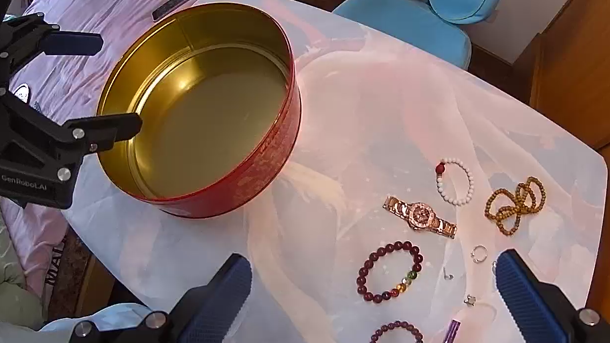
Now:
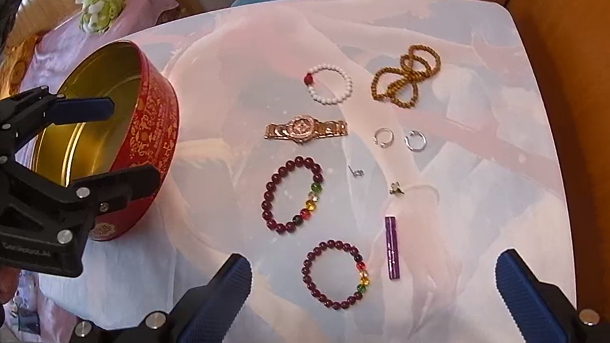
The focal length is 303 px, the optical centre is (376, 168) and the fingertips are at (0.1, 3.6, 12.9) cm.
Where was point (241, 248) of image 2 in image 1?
[324, 297]
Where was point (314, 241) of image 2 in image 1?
[392, 317]
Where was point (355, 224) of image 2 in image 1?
[428, 315]
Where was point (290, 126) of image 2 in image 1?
[411, 209]
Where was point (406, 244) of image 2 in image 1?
out of view
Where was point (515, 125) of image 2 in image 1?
[569, 278]
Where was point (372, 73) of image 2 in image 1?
[492, 189]
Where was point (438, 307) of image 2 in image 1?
out of view
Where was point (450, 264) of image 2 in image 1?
out of view
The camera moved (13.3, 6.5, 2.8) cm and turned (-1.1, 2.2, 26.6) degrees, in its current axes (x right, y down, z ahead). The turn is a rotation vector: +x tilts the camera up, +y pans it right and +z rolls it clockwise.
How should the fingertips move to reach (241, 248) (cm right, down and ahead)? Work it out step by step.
Same point in image 1: (324, 297)
Lens distortion: too large to triangulate
Estimated depth ≈ 27.1 cm
Right of the camera ≈ -13.4 cm
Down from the camera ≈ 7.9 cm
Offset = (right, down, depth) - fingertips = (-13.4, 7.9, 27.1) - (0.1, 3.6, 12.9) = (-13.5, 4.3, 14.2) cm
Between the fingers? no
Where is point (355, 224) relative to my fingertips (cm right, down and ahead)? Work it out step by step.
Same point in image 1: (428, 315)
Lens distortion: too large to triangulate
Estimated depth ≈ 28.3 cm
Right of the camera = (x - centre x) * depth / focal length = (355 - 376) * 28.3 / 303 = -2.0 cm
Down from the camera = (y - centre y) * depth / focal length = (224 - 168) * 28.3 / 303 = 5.2 cm
Offset = (right, down, depth) - fingertips = (-2.0, 5.2, 28.3) - (0.1, 3.6, 12.9) = (-2.1, 1.6, 15.4) cm
Between the fingers? no
